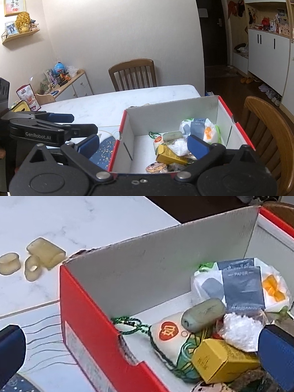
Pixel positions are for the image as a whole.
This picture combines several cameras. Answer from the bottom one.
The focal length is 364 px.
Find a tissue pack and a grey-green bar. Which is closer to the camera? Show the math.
Tissue pack: pixel (243, 287), depth ≈ 40.8 cm
Grey-green bar: pixel (203, 312), depth ≈ 36.1 cm
Depths: 36.1 < 40.8
Closer to the camera: grey-green bar
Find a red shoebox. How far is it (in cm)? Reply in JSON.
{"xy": [88, 331], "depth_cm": 29.9}
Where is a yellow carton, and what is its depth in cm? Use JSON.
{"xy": [218, 357], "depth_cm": 30.7}
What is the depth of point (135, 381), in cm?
25.1
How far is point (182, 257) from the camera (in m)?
0.423
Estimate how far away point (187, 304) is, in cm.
44.9
